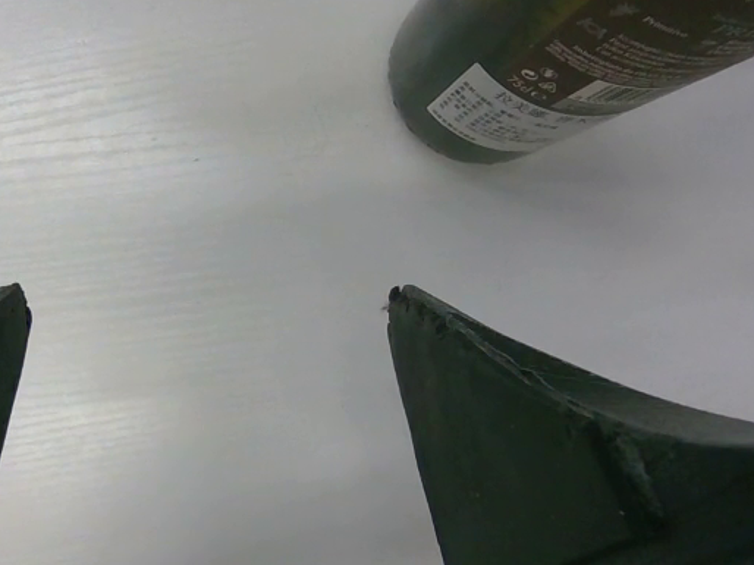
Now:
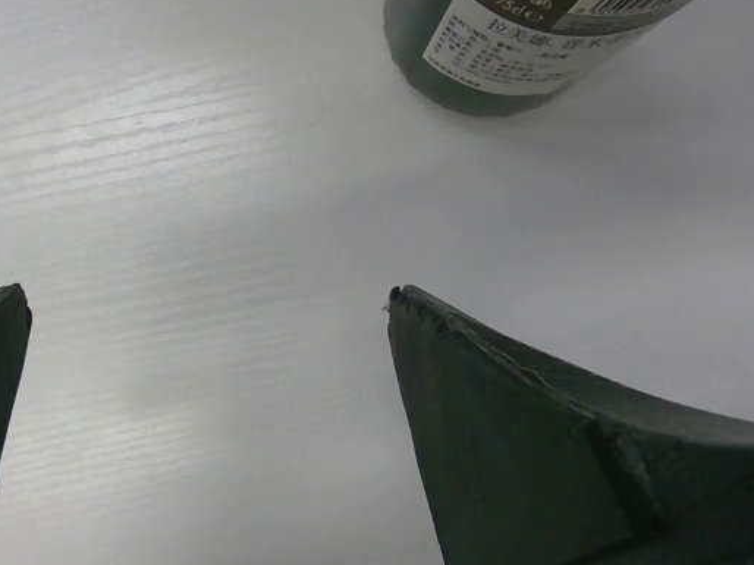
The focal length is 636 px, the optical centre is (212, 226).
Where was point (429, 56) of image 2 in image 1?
[433, 109]
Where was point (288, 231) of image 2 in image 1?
[287, 251]
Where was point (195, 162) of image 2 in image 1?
[206, 180]
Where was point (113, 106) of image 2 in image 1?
[131, 121]
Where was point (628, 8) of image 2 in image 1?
[617, 100]
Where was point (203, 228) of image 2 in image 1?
[209, 243]
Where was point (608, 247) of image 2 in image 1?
[565, 286]
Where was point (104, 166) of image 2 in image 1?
[119, 177]
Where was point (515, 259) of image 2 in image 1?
[486, 291]
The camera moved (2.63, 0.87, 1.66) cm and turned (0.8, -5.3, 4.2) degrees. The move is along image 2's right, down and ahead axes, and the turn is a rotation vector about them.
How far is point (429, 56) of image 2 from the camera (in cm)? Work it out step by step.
In image 1: (433, 109)
Lens distortion: small
Without the rotation = (433, 109) rotated by (-0.8, 5.3, -4.2) degrees = (491, 95)
Disparity in x = 491 - 429 = 62 px
Pixels from centre = 491 - 212 = 279 px
Depth = (focal length * move right - pixels from centre * move ahead) / disparity = (636 * 2.63 - 279 * 1.66) / 62 = (1672.68 - 463.14) / 62 = 1209.54 / 62 = 19.5 cm
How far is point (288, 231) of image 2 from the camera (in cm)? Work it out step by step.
In image 1: (287, 251)
Lens distortion: small
Without the rotation = (287, 251) rotated by (-0.8, 5.3, -4.2) degrees = (349, 253)
Disparity in x = 349 - 288 = 61 px
Pixels from centre = 349 - 212 = 137 px
Depth = (focal length * move right - pixels from centre * move ahead) / disparity = (636 * 2.63 - 137 * 1.66) / 61 = (1672.68 - 227.42) / 61 = 1445.26 / 61 = 23.7 cm
